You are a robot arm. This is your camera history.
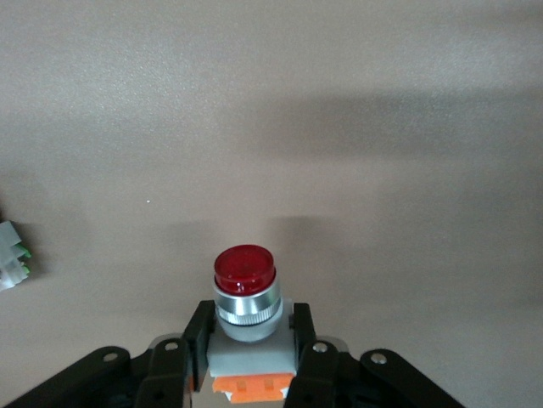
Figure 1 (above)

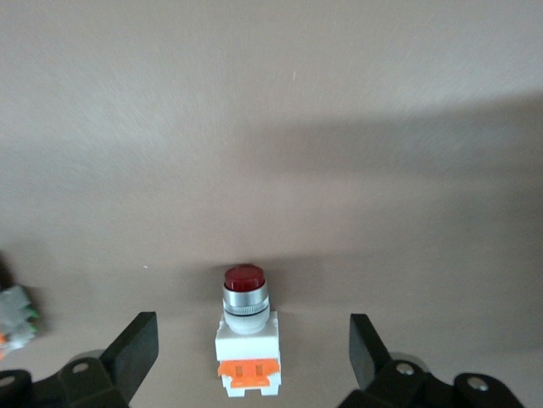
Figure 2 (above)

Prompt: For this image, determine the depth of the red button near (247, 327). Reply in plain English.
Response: Estimated at 19 cm.

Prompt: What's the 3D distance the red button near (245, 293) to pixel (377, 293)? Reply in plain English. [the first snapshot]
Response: Estimated: 11 cm.

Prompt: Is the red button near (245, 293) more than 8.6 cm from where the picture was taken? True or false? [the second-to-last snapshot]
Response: true

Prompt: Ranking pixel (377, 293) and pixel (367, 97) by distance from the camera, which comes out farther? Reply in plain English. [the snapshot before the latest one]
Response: It's pixel (377, 293).

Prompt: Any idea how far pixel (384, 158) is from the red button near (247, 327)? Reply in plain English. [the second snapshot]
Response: Around 13 cm.

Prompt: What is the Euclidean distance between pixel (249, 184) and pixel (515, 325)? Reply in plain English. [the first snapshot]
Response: Looks like 19 cm.

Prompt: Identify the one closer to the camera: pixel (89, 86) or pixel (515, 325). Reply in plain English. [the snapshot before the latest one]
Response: Pixel (89, 86) is the nearer one.

